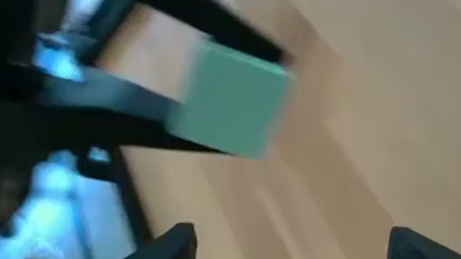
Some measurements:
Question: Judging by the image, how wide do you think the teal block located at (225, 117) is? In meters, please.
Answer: The teal block located at (225, 117): about 0.035 m.

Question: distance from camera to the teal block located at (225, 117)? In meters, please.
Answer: The depth is 0.155 m.

